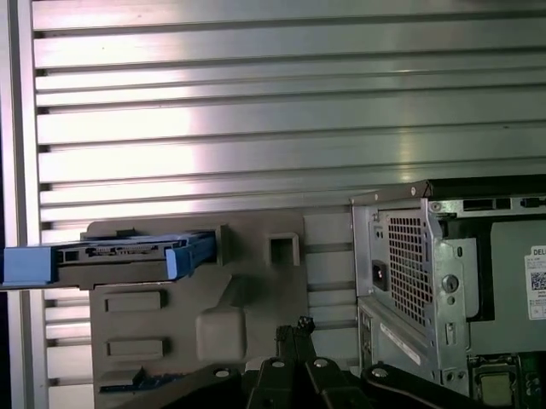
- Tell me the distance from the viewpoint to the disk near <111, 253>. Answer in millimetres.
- Around 191 millimetres.
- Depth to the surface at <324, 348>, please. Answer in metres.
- About 0.345 metres from the camera.
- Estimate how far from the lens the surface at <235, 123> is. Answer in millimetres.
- The camera is 349 millimetres from the surface at <235, 123>.
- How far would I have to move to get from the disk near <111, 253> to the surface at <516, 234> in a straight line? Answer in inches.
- It comes to 9.2 inches.
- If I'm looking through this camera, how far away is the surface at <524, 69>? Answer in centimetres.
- That's 35.8 centimetres.
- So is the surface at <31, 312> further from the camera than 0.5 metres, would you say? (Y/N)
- N
